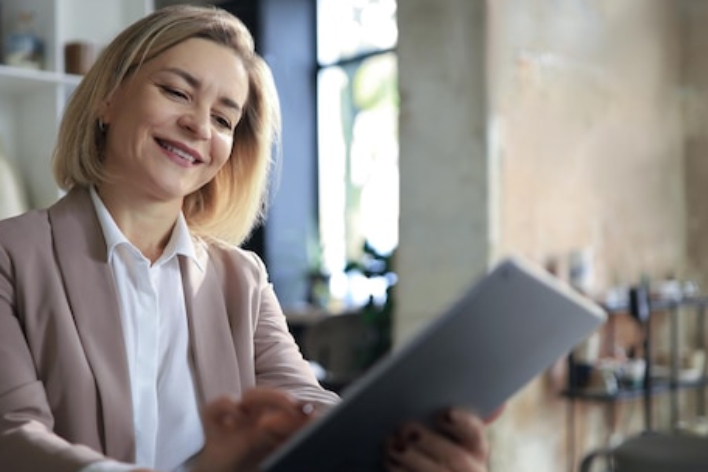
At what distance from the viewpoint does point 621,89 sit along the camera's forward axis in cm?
413

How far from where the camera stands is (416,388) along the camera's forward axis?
2.66 feet

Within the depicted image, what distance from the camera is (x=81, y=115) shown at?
1.39 meters

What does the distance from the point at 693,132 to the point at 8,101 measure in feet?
9.61

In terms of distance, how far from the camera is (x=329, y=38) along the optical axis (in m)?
6.40

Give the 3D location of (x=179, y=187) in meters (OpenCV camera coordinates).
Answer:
(-0.24, -0.07, 1.33)

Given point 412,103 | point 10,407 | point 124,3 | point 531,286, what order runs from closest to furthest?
point 531,286 < point 10,407 < point 124,3 < point 412,103

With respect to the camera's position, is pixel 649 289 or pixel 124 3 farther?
pixel 649 289

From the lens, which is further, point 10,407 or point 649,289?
point 649,289

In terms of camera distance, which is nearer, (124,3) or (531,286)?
(531,286)

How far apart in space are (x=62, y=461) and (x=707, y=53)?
13.0 ft

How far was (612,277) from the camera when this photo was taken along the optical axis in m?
4.07

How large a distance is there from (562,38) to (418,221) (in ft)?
3.01

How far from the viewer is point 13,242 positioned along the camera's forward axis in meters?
1.19

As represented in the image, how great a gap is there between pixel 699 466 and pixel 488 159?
292 cm

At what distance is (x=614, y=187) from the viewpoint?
4.08 meters

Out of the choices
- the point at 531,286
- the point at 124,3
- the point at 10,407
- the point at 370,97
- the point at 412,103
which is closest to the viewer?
the point at 531,286

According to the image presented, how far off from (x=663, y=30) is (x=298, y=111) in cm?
271

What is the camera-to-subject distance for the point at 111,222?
1.29 meters

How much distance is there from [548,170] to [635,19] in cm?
90

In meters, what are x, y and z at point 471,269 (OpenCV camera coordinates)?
(0.42, 0.12, 3.58)

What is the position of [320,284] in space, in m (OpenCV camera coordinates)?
(-0.21, 0.31, 6.27)

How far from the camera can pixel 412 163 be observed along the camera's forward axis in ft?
12.4
